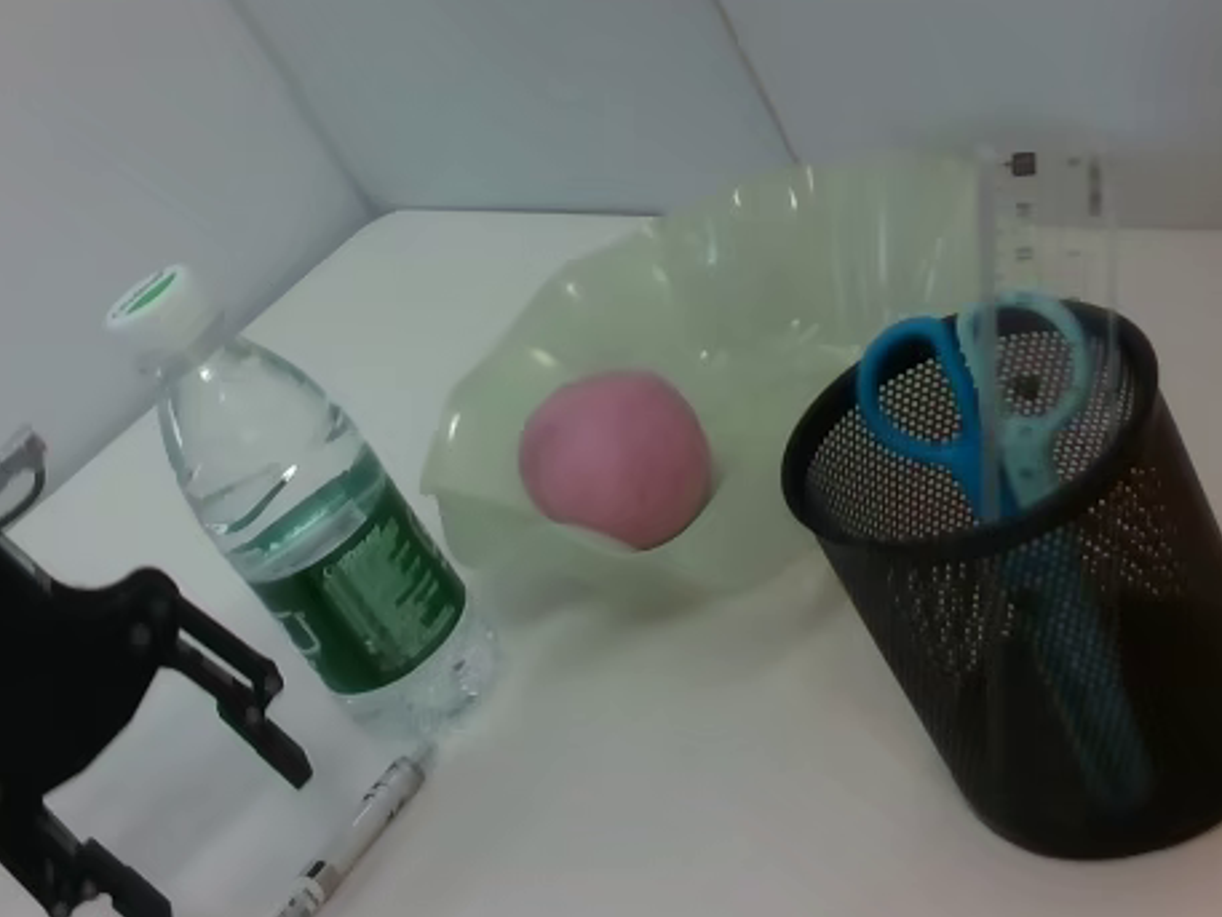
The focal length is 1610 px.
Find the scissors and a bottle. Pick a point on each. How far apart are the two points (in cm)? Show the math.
Scissors: pixel (1070, 642), depth ≈ 34.0 cm
Bottle: pixel (284, 487), depth ≈ 50.5 cm
Gap across the image ≈ 17.9 cm
Depth gap = 50.5 − 34.0 = 16.5 cm
Total distance = √(gap across the image² + depth gap²) = √(17.9² + 16.5²) = 24.3 cm
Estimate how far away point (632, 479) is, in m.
0.53
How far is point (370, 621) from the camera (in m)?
0.52
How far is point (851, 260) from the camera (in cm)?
59.1
